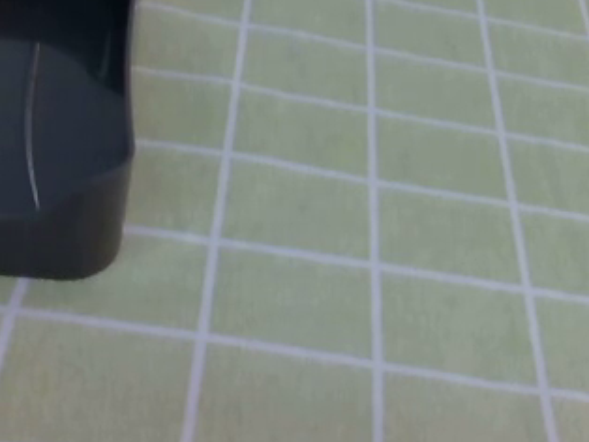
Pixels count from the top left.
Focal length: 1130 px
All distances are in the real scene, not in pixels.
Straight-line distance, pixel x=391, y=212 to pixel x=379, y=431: 9 cm.
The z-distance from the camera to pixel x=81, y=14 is 43 cm.
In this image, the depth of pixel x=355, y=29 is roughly 47 cm.
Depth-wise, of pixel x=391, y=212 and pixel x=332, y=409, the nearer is pixel x=332, y=409.
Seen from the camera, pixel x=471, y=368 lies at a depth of 35 cm.
